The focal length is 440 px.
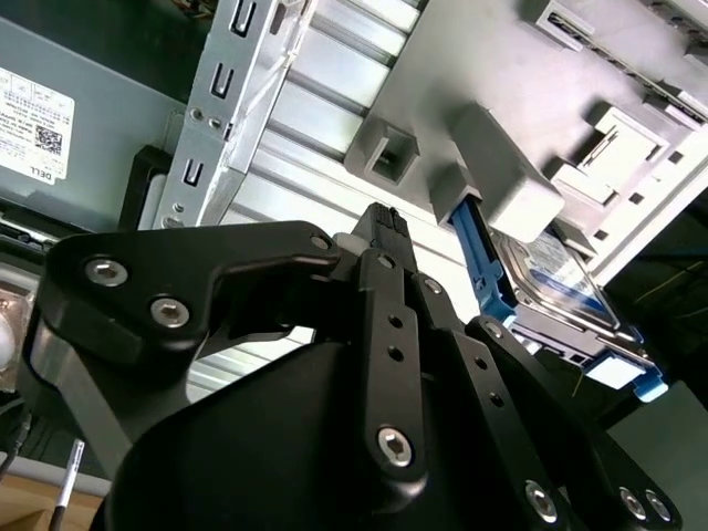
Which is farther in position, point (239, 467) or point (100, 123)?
point (100, 123)

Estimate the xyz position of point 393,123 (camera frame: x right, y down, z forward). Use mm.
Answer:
(30, -104, 324)

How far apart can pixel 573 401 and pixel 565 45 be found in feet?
0.84

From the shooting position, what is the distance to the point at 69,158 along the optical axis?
182mm

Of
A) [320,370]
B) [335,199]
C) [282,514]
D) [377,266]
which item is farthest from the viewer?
[335,199]

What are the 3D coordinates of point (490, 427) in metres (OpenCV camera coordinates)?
(0.024, 0.029, 0.076)

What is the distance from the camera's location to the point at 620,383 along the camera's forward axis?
0.831ft

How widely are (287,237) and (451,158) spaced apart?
0.26 meters

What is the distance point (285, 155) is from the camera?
1.133 feet

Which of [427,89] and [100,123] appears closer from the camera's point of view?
[100,123]

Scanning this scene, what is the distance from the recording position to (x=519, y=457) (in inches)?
2.85

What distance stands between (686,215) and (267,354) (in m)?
1.31

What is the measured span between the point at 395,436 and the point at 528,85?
0.31m

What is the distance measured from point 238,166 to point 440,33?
0.572 feet

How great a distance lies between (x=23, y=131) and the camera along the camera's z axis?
176 mm

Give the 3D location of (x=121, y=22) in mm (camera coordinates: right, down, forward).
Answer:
(-143, -149, 267)

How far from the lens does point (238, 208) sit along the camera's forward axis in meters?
0.37

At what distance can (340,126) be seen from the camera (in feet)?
1.09

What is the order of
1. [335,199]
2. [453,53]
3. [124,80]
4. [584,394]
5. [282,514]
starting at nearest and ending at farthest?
[282,514] < [124,80] < [453,53] < [335,199] < [584,394]

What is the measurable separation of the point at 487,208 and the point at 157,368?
0.18 meters

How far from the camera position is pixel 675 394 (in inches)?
62.62

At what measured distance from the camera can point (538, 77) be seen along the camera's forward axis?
0.30 meters

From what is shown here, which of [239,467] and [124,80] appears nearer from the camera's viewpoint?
[239,467]
